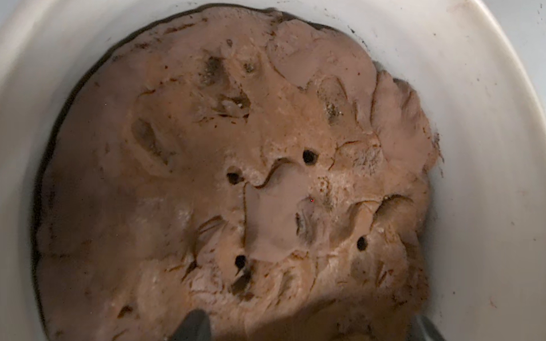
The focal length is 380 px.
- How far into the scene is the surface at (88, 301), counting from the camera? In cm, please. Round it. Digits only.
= 15
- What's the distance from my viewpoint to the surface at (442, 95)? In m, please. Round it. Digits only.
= 0.19
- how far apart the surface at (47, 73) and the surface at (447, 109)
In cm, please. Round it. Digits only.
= 17
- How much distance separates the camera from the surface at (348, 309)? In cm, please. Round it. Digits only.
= 18
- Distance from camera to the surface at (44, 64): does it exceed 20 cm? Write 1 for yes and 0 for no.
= 0
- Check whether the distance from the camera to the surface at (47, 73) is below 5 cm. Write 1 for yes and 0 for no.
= 0
